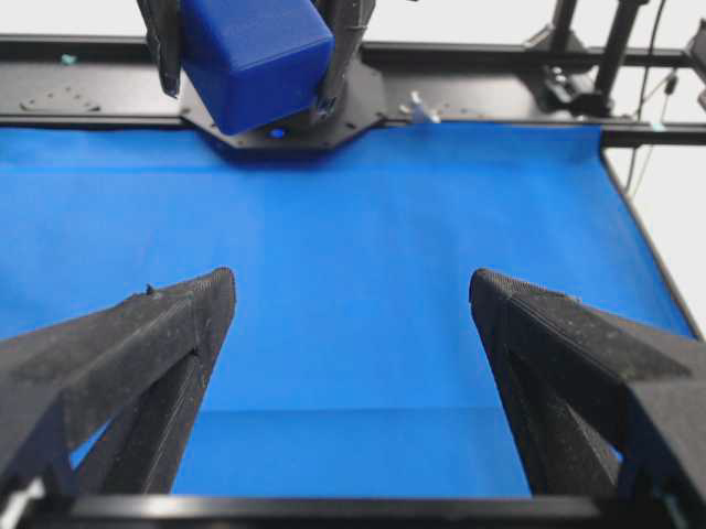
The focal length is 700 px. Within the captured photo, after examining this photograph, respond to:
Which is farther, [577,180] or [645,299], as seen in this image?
[577,180]

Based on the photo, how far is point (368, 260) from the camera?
562 mm

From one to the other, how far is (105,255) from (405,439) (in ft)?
0.91

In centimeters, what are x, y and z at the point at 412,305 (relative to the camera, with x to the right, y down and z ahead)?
(5.3, 3.5, 52.8)

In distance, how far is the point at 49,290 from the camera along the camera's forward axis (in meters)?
0.52

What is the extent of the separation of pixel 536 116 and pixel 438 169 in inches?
6.09

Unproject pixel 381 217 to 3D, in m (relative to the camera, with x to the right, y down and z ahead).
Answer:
(0.034, -0.036, 0.601)

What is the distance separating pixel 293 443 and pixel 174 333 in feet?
1.07

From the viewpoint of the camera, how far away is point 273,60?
12.38 inches

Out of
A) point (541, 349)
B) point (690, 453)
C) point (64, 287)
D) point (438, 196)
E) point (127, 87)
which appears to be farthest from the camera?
point (127, 87)

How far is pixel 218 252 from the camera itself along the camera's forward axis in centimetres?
56.0

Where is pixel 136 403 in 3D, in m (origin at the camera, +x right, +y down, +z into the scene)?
(-0.039, 0.028, 0.135)

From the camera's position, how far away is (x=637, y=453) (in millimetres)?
88

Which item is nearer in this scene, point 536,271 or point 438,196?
point 536,271

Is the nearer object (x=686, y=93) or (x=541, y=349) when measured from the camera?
(x=541, y=349)

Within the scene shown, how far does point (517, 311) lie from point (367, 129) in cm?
55.7

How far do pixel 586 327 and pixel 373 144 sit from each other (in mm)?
563

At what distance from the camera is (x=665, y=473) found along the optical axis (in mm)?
85

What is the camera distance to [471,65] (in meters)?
0.81

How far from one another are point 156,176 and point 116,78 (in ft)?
0.62

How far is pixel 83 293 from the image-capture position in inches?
20.53

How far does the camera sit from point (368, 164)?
0.65m

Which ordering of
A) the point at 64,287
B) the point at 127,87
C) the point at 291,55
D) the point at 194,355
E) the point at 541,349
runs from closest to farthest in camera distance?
the point at 541,349
the point at 194,355
the point at 291,55
the point at 64,287
the point at 127,87
